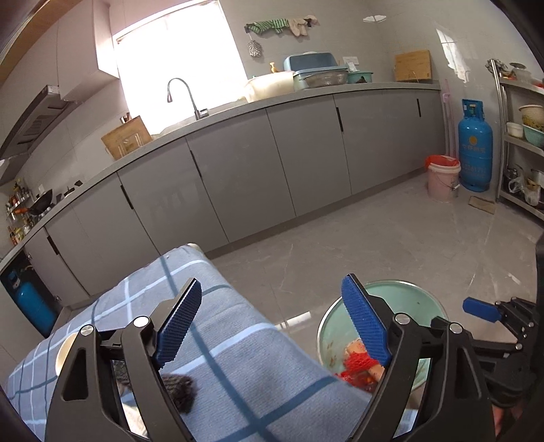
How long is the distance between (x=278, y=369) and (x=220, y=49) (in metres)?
1.802

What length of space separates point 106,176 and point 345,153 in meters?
1.370

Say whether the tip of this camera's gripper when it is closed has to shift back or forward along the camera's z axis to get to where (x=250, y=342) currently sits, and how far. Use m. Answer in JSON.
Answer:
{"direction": "forward", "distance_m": 0.077}

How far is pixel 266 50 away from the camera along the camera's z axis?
1.229 m

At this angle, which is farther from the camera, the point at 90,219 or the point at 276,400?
the point at 90,219

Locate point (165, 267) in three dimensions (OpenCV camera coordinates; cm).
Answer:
(-21.5, 9.1, 38.9)

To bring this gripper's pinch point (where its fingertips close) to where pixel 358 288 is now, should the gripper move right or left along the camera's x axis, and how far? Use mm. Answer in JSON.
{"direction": "right", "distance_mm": 43}

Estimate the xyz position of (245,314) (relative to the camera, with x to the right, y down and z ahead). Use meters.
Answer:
(-0.030, 0.117, 0.251)

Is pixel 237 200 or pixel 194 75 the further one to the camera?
pixel 194 75

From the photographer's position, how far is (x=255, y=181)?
1102mm

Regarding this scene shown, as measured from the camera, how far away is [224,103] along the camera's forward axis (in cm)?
136.0

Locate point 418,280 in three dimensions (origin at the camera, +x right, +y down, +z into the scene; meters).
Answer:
(0.615, 0.239, 0.689)

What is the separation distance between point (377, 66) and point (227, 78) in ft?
4.809

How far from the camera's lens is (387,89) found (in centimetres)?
102.6

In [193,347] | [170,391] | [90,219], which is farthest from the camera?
[90,219]

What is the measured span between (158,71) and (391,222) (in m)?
1.912

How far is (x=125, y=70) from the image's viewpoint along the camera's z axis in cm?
100.7

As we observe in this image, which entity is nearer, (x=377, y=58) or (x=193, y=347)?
(x=193, y=347)

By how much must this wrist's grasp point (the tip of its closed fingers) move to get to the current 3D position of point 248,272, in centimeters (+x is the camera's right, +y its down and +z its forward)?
(-11.3, 22.3, 95.1)

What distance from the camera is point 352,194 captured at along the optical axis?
1.293 meters

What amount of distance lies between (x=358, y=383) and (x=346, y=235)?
0.866m

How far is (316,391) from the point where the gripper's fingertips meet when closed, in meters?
0.123

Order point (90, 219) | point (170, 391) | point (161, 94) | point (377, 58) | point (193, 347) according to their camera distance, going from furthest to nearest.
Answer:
point (377, 58), point (161, 94), point (90, 219), point (193, 347), point (170, 391)

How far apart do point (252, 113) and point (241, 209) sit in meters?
0.520

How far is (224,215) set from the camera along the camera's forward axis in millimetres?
1137

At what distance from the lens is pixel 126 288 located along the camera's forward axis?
354mm

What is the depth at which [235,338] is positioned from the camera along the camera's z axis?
21.7cm
